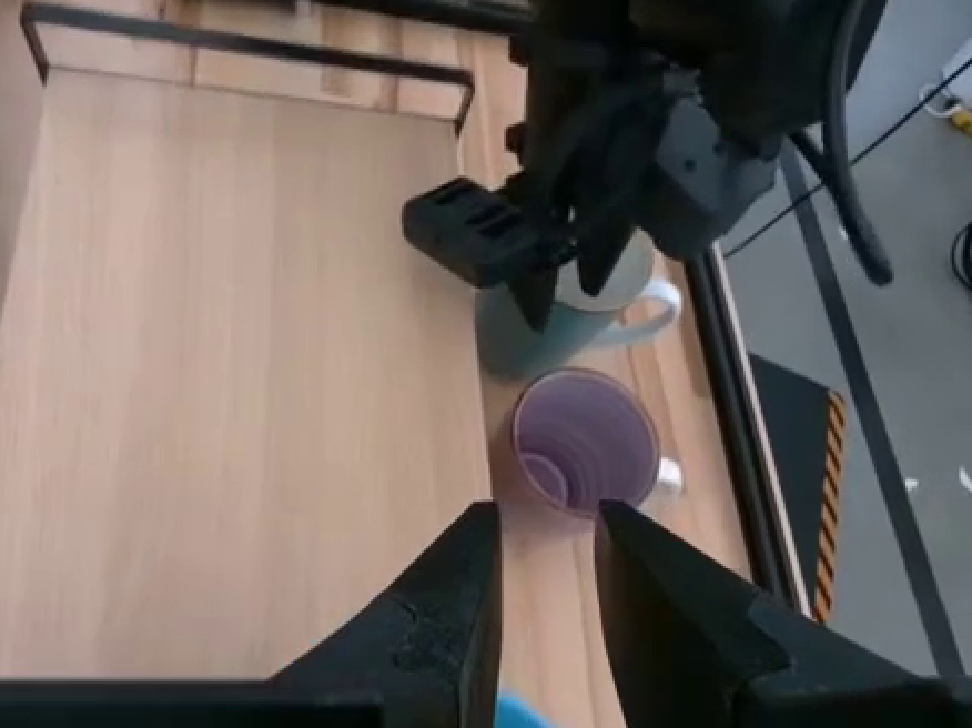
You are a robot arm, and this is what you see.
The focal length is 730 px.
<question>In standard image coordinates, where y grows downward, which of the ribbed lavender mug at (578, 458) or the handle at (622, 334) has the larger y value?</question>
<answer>The ribbed lavender mug</answer>
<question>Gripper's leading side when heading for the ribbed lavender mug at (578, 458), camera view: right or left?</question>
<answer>Right</answer>
